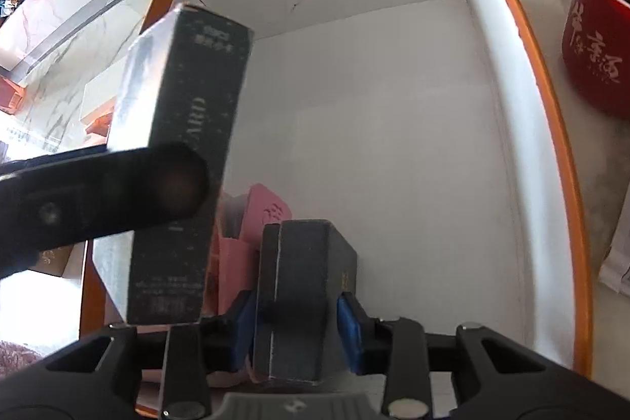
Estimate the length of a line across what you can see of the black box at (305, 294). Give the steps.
Actual span: about 5.9 cm
Edges: (300, 381), (311, 220)
Span in pixels = sqrt((311 - 300)^2 + (381 - 220)^2) = 161 px
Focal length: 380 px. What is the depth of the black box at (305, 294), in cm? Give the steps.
Depth = focal length * actual span / span in pixels = 380 * 5.9 / 161 = 13.9 cm
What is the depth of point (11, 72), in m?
2.043
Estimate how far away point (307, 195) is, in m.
0.261
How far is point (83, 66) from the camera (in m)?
0.496
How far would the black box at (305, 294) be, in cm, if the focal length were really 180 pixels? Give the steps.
Depth = focal length * actual span / span in pixels = 180 * 5.9 / 161 = 6.6 cm
